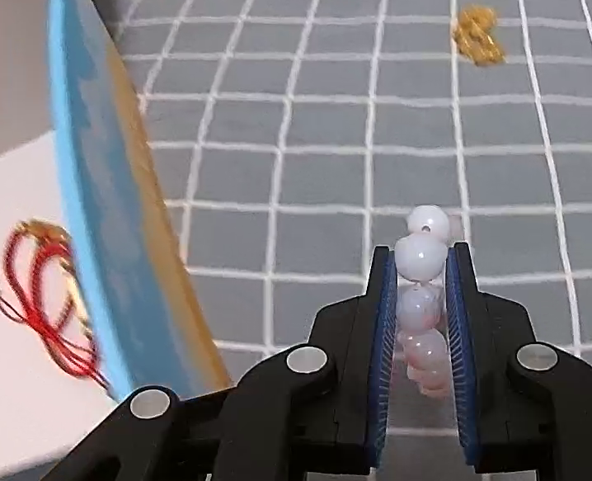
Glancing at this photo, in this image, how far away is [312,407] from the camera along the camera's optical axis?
7.5cm

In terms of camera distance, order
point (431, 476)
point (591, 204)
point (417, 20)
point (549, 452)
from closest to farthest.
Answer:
point (549, 452) → point (431, 476) → point (591, 204) → point (417, 20)

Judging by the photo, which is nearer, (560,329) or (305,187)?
(560,329)

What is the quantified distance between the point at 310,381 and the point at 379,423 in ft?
0.04

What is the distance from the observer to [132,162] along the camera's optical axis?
9.63 inches

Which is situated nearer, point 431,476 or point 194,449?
point 194,449

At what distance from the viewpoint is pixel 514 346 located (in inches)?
3.06

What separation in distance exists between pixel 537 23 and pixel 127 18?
0.31 meters

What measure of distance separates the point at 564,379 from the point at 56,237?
0.916 feet

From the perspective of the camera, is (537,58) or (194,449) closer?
(194,449)

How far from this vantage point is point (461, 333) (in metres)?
0.09

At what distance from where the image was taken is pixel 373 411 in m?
0.07

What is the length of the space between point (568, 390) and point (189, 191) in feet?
0.81

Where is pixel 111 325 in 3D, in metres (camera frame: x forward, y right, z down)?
(0.136, -0.053, 0.025)

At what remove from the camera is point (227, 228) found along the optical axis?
0.893ft

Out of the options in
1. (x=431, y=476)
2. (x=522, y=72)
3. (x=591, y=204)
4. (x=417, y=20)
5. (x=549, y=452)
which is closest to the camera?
(x=549, y=452)

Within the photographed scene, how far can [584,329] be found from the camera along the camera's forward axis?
21.2 cm

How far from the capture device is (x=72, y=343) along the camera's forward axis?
256mm

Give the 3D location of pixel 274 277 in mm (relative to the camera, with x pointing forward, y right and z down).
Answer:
(257, -11, 19)

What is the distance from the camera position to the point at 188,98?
0.31m

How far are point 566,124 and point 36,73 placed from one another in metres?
0.32

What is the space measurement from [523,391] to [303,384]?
1.30 inches

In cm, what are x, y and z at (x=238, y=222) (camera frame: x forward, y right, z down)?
(27.2, -3.1, -0.9)
